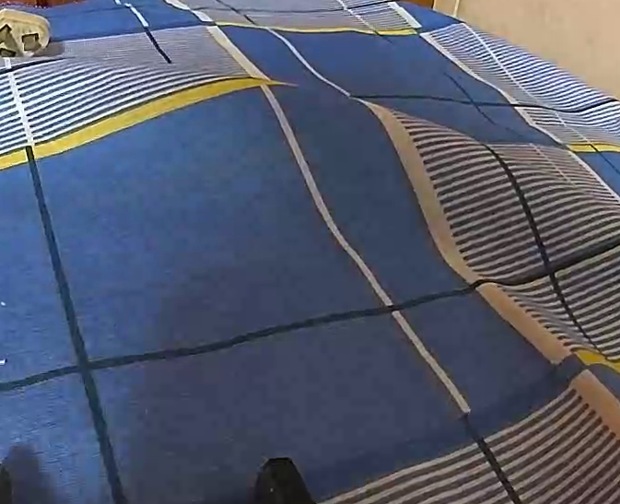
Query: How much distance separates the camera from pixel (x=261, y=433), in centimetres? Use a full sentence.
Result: The distance between the lens and pixel (x=261, y=433) is 13.2 cm.
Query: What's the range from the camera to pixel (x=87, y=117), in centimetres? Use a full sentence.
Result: The camera is separated from pixel (x=87, y=117) by 20.8 cm.
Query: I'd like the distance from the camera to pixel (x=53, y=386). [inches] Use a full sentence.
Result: From where the picture was taken, pixel (x=53, y=386) is about 5.0 in away.
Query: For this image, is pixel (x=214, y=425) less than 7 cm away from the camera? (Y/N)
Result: N
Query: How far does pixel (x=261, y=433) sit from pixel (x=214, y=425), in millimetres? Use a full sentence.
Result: The Euclidean distance from pixel (x=214, y=425) to pixel (x=261, y=433) measures 12 mm.
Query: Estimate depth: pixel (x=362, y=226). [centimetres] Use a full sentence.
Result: Pixel (x=362, y=226) lies at roughly 20.3 cm from the camera.
